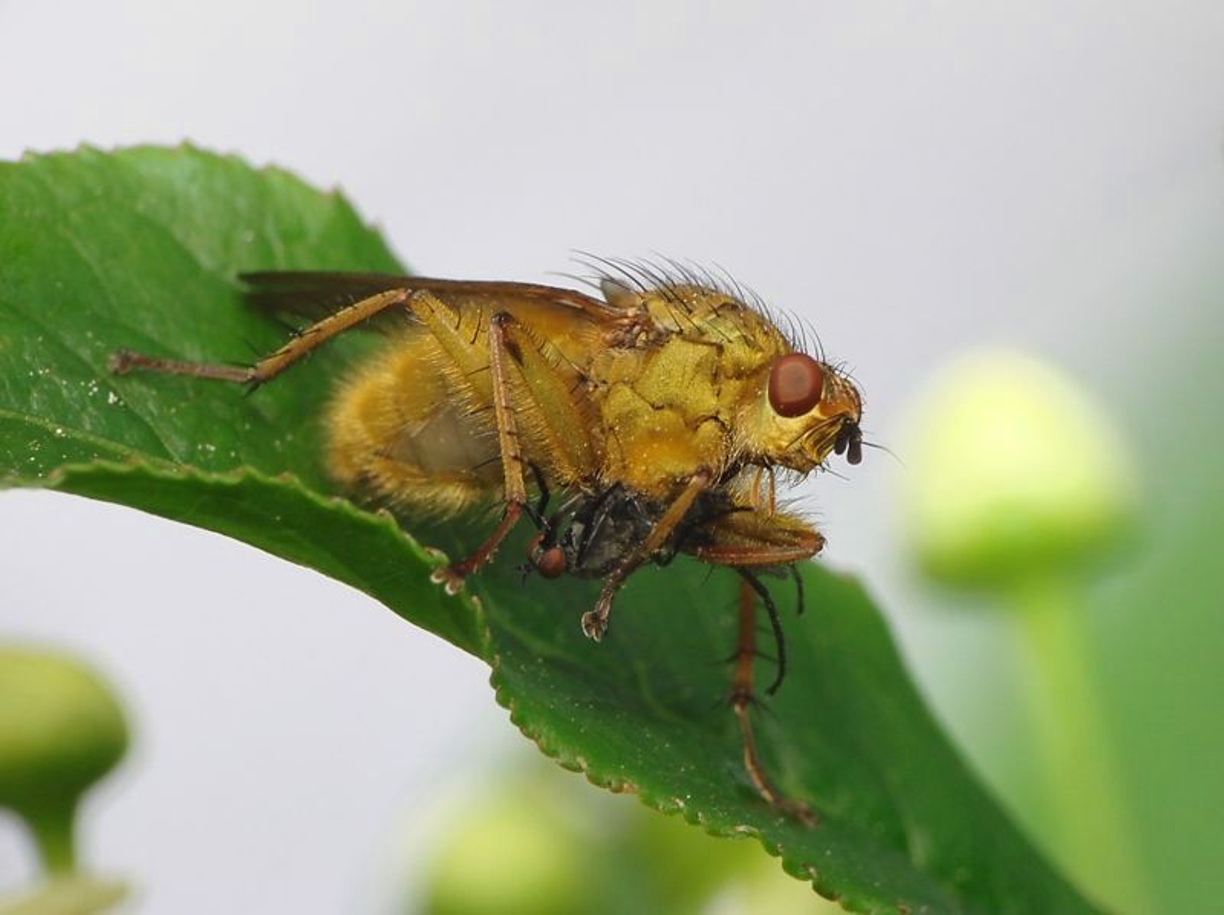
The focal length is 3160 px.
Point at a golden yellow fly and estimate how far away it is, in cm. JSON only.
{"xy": [577, 424], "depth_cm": 5.3}
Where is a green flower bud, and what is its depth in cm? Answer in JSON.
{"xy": [1013, 475], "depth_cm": 6.7}
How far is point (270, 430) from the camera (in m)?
0.05
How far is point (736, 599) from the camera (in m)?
0.06
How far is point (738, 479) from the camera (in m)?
0.05
